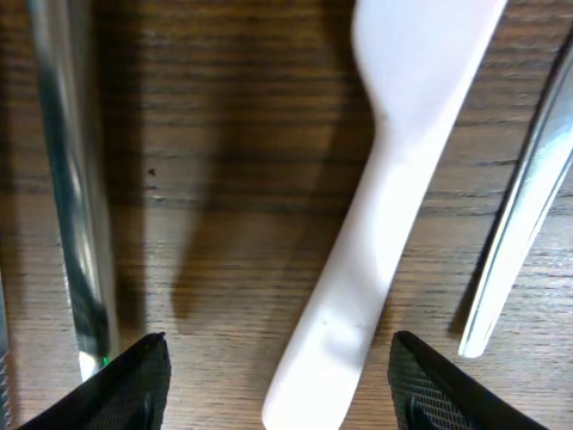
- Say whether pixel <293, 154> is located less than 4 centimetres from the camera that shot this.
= no
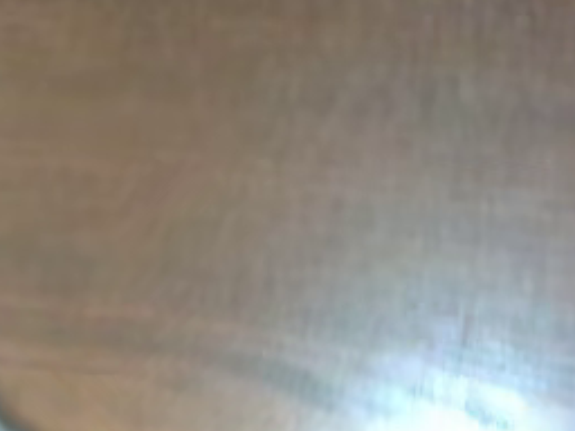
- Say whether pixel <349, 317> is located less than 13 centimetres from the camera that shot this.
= no
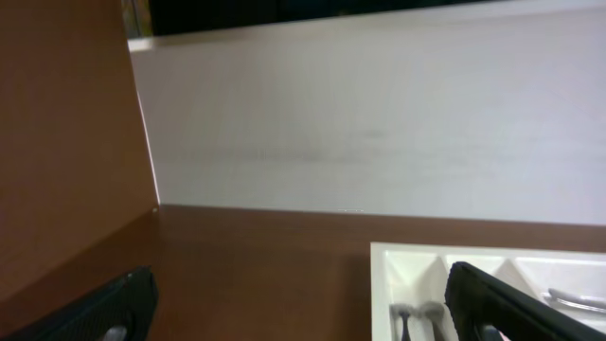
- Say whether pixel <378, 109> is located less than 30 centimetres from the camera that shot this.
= no
